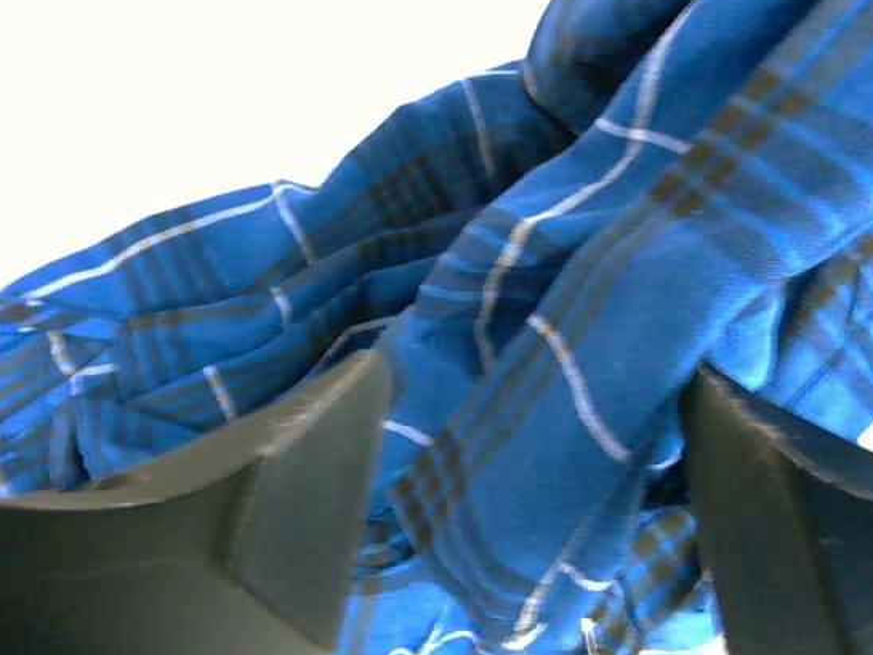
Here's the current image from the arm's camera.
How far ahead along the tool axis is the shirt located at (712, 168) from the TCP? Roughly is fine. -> 2 centimetres.
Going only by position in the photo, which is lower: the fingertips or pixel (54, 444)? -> Pixel (54, 444).
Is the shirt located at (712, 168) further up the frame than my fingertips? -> Yes.
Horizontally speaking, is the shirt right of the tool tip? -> Yes.
